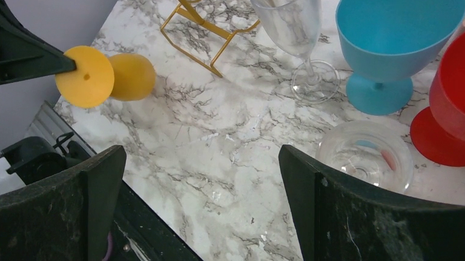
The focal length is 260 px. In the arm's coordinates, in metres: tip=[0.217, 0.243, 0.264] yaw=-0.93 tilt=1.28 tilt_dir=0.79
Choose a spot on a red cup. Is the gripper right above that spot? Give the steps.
Red cup: pixel (439, 123)
Where the gripper would land: (292, 190)
Gap right in the picture ≈ 0.146 m
Gap up in the picture ≈ 0.035 m
Picture right, in the arm's axes = (cos(yaw), sin(yaw)) = (cos(-0.93), sin(-0.93)) = (0.598, -0.802)
Picture up, in the arm's axes = (-sin(yaw), cos(yaw)) = (0.802, 0.598)
Move = gap right × picture right + gap up × picture up = 0.146 × (0.598, -0.802) + 0.035 × (0.802, 0.598) = (0.115, -0.096) m
New position = tip + move = (0.217, 0.243) + (0.115, -0.096) = (0.332, 0.147) m
Length of the move = √(0.115² + (-0.096)²) = 0.150 m
Lined up (within 0.02 m)? 0.150 ≥ 0.02, so no
